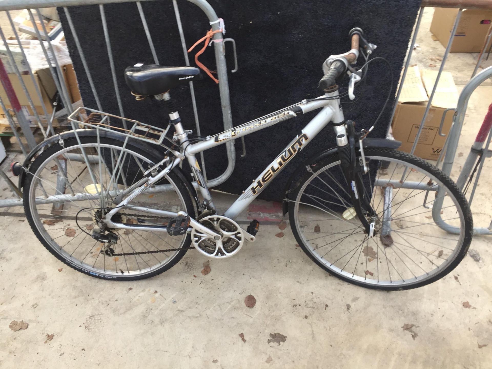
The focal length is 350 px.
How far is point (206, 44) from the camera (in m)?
1.870
